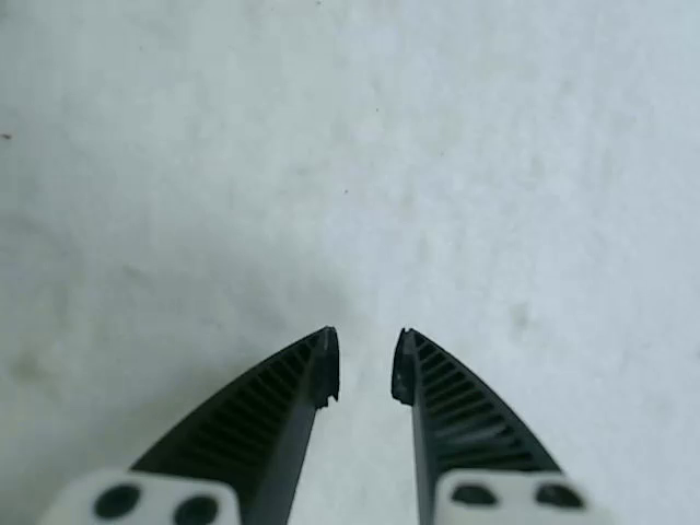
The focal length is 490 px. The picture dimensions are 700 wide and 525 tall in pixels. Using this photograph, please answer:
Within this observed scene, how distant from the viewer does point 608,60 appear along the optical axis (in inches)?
8.13

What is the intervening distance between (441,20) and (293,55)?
0.196ft

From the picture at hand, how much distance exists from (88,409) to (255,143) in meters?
0.095

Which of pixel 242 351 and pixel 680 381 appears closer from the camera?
pixel 242 351

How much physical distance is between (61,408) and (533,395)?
16.6cm

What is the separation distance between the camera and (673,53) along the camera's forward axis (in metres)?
0.221

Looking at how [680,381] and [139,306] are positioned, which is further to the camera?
[680,381]

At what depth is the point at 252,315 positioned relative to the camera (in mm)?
159

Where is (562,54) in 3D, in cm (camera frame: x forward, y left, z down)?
(19.9, -8.0, -8.4)

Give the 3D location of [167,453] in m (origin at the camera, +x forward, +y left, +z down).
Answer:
(0.089, 0.035, 0.034)

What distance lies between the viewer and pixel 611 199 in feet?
0.692

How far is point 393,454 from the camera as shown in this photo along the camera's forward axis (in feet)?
0.588

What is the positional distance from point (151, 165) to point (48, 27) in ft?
0.160

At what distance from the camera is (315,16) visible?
169mm

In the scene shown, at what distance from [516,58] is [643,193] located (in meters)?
0.082

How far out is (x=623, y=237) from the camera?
0.212m

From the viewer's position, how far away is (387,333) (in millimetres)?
179

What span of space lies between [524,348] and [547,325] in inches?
0.56

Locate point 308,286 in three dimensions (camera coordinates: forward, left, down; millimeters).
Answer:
(168, 18, 8)

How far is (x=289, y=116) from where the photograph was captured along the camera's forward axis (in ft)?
0.545
